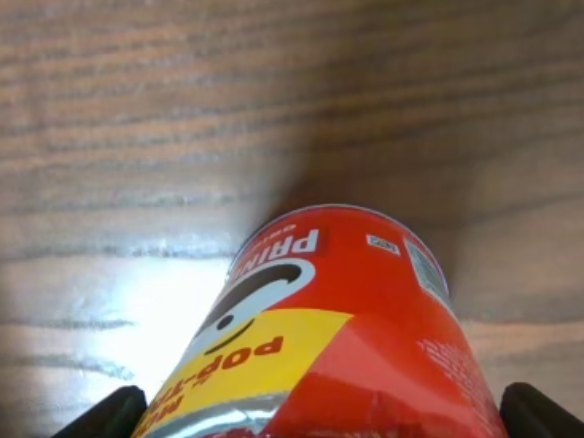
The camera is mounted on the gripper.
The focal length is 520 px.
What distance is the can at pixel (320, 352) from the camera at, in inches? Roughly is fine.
3 in
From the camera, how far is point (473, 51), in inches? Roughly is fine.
5 in
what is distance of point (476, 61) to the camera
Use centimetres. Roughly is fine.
14 cm
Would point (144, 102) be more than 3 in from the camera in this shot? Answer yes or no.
Yes
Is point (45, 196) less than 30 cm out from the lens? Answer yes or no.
Yes
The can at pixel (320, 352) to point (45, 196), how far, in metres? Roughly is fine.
0.12 m
